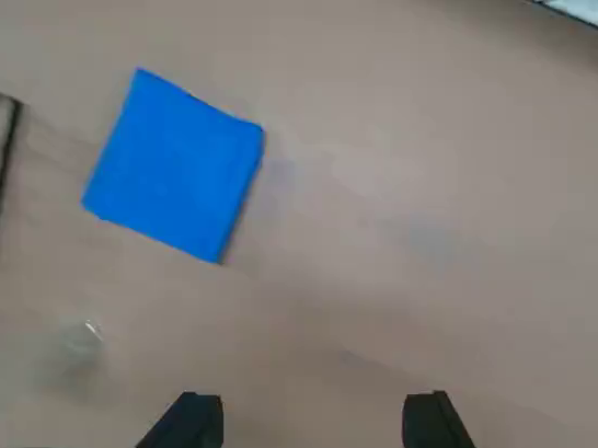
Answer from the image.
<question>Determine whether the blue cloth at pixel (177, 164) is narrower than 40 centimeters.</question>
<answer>yes</answer>
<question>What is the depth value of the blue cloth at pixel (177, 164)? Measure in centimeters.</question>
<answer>52.0 centimeters</answer>
